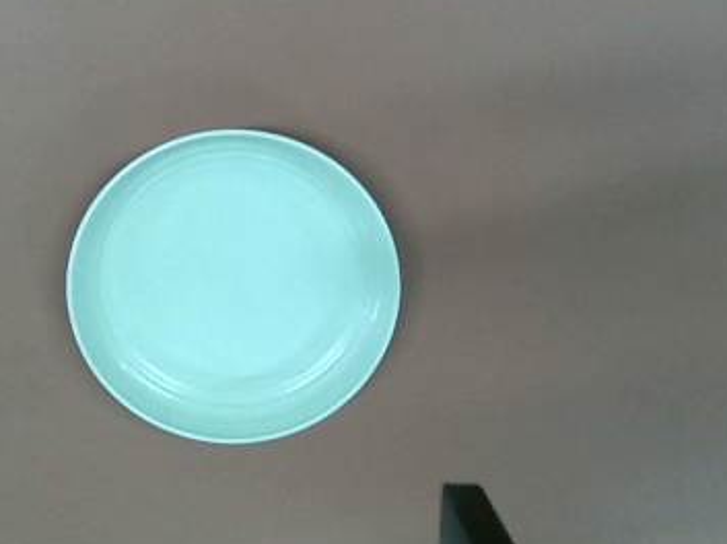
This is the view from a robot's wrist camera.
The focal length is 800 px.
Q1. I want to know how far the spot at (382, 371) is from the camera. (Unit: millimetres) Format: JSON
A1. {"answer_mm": 529}

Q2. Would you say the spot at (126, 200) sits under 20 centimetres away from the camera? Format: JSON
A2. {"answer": false}

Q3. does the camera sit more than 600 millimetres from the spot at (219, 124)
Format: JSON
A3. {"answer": false}

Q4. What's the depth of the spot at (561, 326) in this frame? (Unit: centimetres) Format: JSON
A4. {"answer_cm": 53.6}

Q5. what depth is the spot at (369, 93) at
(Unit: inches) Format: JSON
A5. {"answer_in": 18.4}

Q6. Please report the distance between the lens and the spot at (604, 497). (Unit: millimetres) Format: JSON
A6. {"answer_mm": 584}

